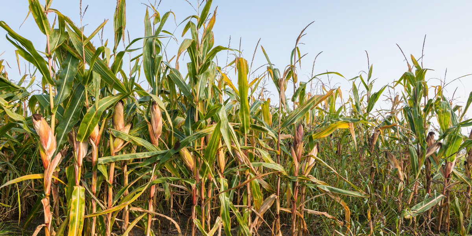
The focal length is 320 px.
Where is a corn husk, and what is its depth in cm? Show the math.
Location: (44, 139)
Edges: (38, 113), (47, 167)
Size in pixels = sqrt((47 - 38)^2 + (167 - 113)^2) = 55 px
Actual size ≈ 25.0 cm
Depth = focal length * actual size / size in pixels = 320 * 25.0 / 55 = 145.5 cm
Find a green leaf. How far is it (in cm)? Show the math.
Location: (129, 156)
Edges: (98, 161), (167, 151)
Size in pixels = sqrt((167 - 98)^2 + (161 - 151)^2) = 70 px
Actual size ≈ 33.9 cm
Depth = focal length * actual size / size in pixels = 320 * 33.9 / 70 = 155.0 cm
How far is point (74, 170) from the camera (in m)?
1.583
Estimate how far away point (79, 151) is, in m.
1.554
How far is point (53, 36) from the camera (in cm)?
149.5
